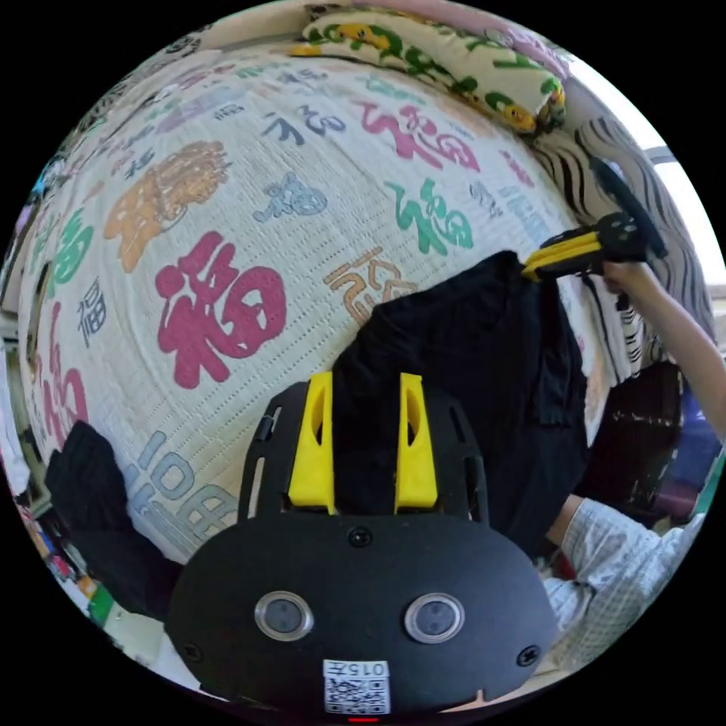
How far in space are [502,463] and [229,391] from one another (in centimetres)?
31.4

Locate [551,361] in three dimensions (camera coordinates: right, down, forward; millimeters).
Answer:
(268, -15, 239)

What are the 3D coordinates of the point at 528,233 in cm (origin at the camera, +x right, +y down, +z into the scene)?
(28.7, -24.4, 26.2)

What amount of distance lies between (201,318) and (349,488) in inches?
7.82

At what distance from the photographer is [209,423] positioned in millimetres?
149

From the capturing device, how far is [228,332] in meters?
0.152

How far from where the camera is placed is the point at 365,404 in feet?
0.592

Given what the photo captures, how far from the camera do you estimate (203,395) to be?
0.482 feet

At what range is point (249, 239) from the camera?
0.153 metres

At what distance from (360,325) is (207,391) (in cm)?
14.4

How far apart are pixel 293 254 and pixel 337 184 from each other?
99 mm

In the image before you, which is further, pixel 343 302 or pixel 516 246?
pixel 516 246

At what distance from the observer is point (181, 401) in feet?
0.463

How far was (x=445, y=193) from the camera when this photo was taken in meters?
0.206

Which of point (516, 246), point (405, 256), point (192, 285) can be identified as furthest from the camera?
point (516, 246)

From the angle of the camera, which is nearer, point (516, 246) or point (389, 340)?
point (389, 340)

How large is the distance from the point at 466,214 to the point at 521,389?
0.237 meters

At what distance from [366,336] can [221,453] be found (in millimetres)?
162

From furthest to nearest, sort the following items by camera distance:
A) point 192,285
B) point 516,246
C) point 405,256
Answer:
point 516,246 > point 405,256 > point 192,285

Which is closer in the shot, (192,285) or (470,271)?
(192,285)

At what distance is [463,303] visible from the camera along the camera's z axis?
20.2 cm

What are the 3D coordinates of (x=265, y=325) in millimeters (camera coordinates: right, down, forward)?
(-84, -38, 161)

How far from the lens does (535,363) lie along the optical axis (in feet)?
0.775
